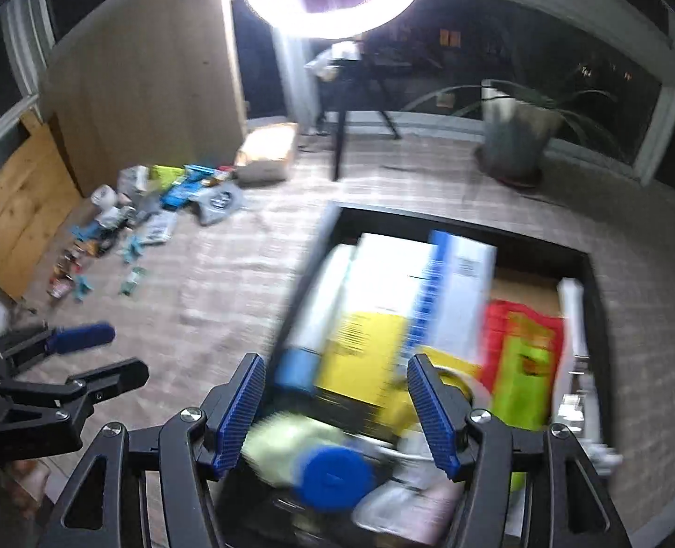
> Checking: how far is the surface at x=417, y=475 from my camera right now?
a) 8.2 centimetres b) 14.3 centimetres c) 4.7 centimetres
b
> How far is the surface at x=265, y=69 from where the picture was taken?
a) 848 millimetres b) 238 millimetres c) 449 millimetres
c
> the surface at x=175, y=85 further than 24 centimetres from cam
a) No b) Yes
b
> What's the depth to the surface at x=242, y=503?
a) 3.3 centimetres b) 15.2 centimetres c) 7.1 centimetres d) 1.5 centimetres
b
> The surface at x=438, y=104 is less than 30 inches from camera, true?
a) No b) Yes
b
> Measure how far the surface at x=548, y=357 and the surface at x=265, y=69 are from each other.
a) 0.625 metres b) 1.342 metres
a
